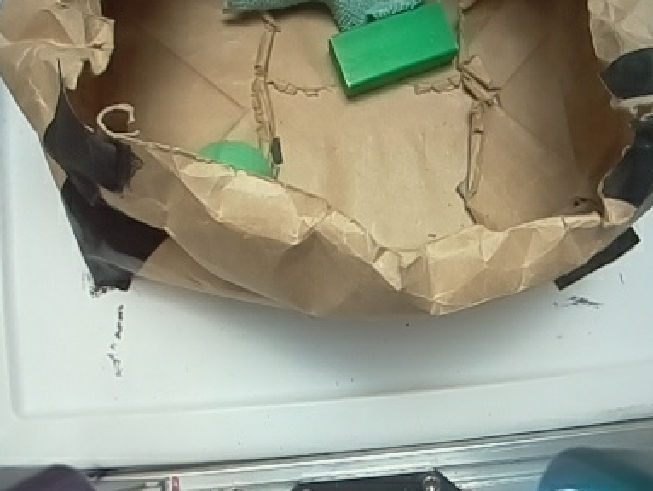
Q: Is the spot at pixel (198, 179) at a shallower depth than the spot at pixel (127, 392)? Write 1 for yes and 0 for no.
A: 1
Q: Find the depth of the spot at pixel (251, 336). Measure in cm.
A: roughly 28.0 centimetres
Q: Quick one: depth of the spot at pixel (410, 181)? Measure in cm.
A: roughly 29.7 centimetres
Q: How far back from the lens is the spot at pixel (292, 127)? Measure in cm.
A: roughly 29.9 centimetres
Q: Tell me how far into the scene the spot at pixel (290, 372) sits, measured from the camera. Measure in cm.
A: roughly 27.8 centimetres
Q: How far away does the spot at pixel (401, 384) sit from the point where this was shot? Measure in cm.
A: roughly 27.9 centimetres
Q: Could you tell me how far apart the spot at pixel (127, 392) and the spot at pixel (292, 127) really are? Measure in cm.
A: roughly 16.1 centimetres
